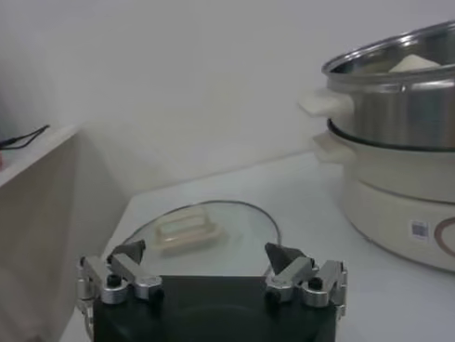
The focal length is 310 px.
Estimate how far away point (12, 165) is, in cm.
48.7
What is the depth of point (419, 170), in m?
0.286
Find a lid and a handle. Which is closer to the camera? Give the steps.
Lid: at (208, 238), depth ≈ 46.0 cm
Handle: at (328, 103), depth ≈ 33.3 cm
Comparison: 33.3 < 46.0
Closer to the camera: handle
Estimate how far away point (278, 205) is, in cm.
53.2
